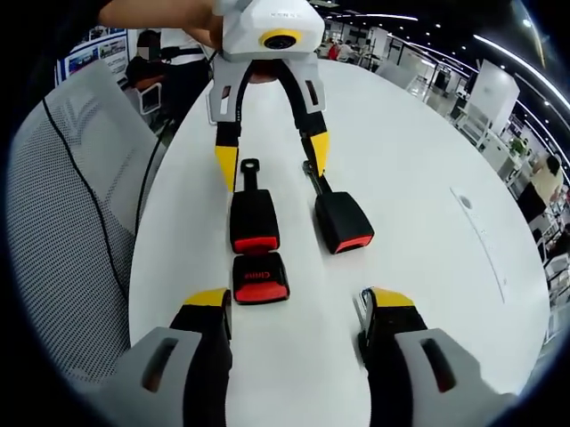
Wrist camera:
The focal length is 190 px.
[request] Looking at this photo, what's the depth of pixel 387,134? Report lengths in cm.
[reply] Its depth is about 41 cm.
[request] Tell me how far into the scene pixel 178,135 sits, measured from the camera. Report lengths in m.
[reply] Somewhere near 0.34 m.
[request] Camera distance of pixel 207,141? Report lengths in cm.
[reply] I'd estimate 33 cm.
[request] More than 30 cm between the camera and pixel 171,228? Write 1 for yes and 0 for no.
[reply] 0
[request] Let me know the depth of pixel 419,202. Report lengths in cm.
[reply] That's 29 cm.
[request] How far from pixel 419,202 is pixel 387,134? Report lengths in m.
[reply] Roughly 0.22 m in a straight line.
